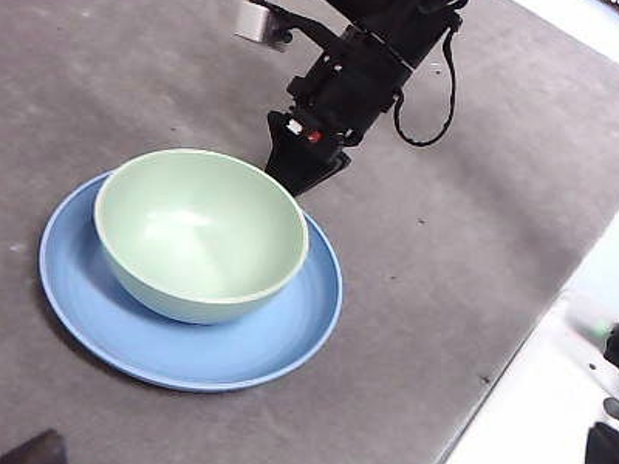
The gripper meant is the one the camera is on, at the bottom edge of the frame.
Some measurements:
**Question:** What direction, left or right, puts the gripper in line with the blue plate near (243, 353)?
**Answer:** left

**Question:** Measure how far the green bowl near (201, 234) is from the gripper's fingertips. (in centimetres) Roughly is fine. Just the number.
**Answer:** 40

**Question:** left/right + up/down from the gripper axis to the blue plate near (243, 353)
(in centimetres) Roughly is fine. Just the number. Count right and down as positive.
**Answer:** -6, 14

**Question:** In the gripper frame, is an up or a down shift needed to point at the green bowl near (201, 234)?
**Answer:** down

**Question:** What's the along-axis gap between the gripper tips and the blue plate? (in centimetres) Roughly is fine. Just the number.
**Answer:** 31

